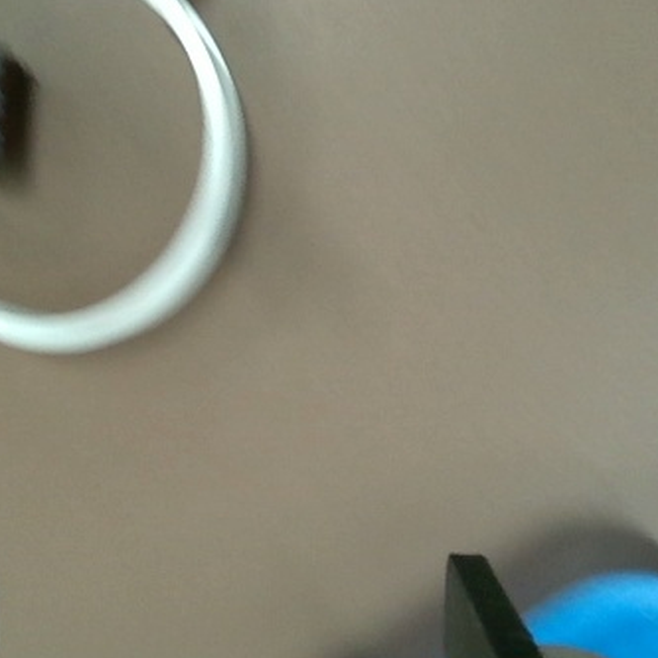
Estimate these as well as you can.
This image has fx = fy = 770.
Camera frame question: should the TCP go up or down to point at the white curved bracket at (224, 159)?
up
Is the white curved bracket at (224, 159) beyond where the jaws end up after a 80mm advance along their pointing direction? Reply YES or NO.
YES
